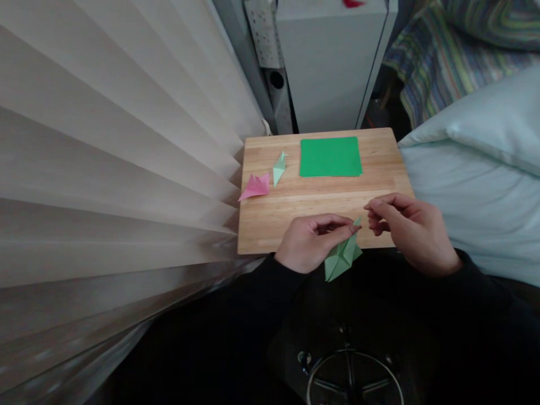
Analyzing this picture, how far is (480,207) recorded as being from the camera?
246 millimetres

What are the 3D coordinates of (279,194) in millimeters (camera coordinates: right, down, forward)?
(24, -26, 430)

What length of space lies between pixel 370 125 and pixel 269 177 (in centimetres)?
84.9

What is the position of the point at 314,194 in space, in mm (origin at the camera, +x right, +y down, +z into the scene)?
(103, -25, 406)

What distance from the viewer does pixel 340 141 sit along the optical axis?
0.441 m

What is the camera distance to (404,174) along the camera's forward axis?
0.370m

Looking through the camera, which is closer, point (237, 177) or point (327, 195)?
point (327, 195)

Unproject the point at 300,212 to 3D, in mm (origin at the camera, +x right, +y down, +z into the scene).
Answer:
(68, 29, 398)

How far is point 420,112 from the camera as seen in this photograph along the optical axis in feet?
1.676

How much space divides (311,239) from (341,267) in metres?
0.086

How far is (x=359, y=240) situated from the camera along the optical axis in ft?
1.116

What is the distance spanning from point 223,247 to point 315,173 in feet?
1.076

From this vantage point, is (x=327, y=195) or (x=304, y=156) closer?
(x=327, y=195)

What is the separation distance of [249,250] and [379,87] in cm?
135.0

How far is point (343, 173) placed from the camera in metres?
0.406

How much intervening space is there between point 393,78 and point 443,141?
36.39 inches

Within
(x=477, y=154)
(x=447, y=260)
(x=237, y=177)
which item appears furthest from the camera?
(x=237, y=177)

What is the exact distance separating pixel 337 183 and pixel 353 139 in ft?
0.570

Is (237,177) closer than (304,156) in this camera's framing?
No

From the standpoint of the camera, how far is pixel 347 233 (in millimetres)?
198

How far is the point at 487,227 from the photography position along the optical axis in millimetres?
234

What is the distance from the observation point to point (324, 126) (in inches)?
27.22

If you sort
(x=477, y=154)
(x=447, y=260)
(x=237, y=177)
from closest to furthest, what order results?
(x=447, y=260)
(x=477, y=154)
(x=237, y=177)
